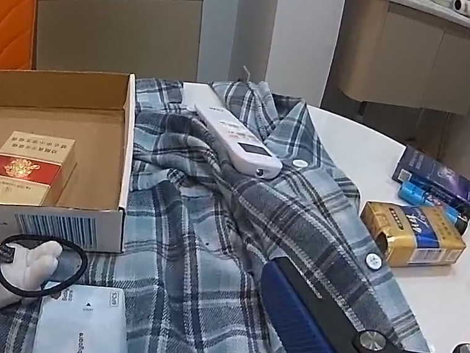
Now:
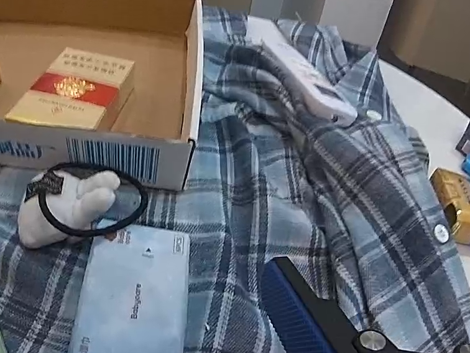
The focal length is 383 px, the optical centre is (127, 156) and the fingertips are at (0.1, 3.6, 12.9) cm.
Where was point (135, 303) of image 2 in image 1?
[79, 349]
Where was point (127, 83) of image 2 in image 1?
[69, 160]
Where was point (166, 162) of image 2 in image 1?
[102, 229]
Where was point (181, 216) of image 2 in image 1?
[120, 275]
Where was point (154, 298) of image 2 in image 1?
[95, 344]
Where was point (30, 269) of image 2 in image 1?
out of view
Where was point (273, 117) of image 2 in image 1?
[204, 178]
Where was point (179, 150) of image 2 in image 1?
[112, 218]
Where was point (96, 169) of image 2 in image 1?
[42, 239]
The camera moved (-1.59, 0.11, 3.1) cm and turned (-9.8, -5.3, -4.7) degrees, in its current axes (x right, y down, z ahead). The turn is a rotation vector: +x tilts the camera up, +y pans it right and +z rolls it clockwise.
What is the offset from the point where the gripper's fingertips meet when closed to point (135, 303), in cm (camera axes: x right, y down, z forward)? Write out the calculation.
In image 1: (79, 349)
Lens distortion: too large to triangulate
Estimated depth ≈ 14.1 cm
Right of the camera ≈ 0.3 cm
Down from the camera ≈ 5.7 cm
From the fingertips = (right, down, depth) − fingertips = (0.3, 5.7, 14.1) − (0.1, 3.6, 12.9) = (0.2, 2.1, 1.2) cm
Between the fingers? no
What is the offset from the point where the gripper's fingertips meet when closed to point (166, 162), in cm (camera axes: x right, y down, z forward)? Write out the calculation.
In image 1: (102, 229)
Lens distortion: small
Corrected for the turn = (102, 229) rotated by (9.8, 5.3, 4.7) degrees = (135, 162)
Parallax in x = 135 − 166 = -31 px
Pixels from centre = 135 − 127 = 8 px
Depth = (focal length × move right − pixels from centre × move ahead) ÷ parallax = (383 × (-1.59) − 8 × 3.1) ÷ (-31) = (-608.97 − 24.8) ÷ (-31) = -633.77 ÷ (-31) = 20.4 cm
Right of the camera = (x − centre x) × depth ÷ focal length = (166 − 127) × 20.4 ÷ 383 = 2.1 cm
Down from the camera = (y − centre y) × depth ÷ focal length = (162 − 156) × 20.4 ÷ 383 = 0.3 cm
From the fingertips = (right, down, depth) − fingertips = (2.1, 0.3, 20.4) − (0.1, 3.6, 12.9) = (2.0, -3.3, 7.5) cm
Between the fingers? no
